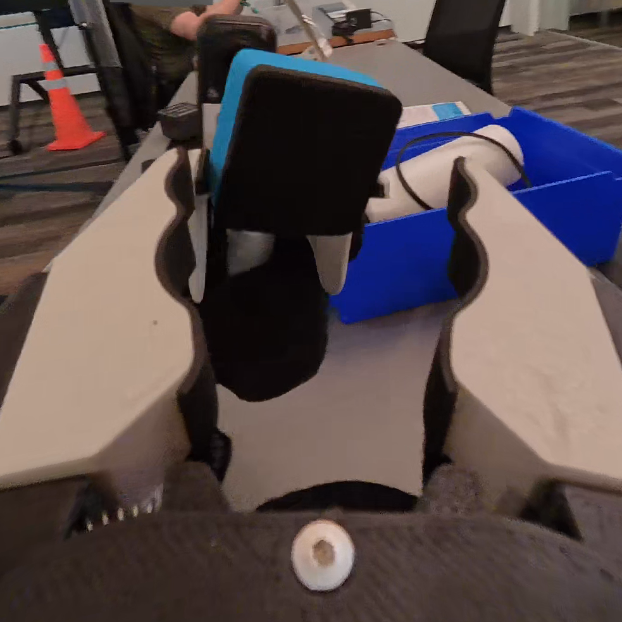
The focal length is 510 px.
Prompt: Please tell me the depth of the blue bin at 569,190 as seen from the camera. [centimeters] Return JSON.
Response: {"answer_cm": 40.5}

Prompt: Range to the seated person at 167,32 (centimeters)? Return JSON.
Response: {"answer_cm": 196.9}

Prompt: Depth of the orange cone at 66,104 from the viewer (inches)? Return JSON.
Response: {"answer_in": 130.9}

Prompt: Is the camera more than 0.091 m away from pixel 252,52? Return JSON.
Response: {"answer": true}

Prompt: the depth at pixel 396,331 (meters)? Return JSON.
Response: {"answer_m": 0.448}

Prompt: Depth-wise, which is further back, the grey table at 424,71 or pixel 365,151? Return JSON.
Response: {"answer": "grey table at 424,71"}

